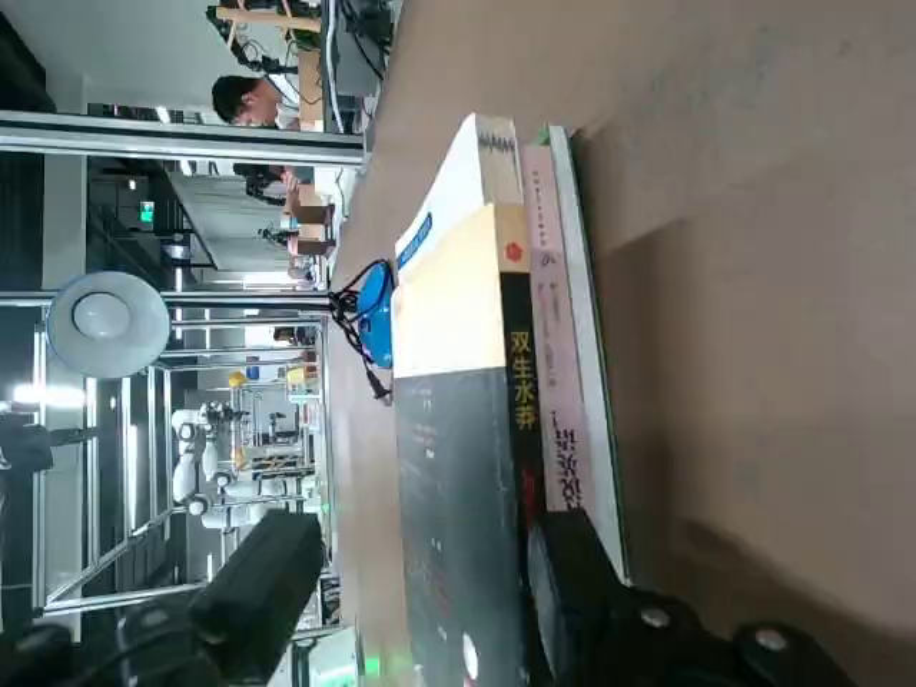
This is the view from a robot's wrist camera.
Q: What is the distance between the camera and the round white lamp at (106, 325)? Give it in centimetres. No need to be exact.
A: about 59 cm
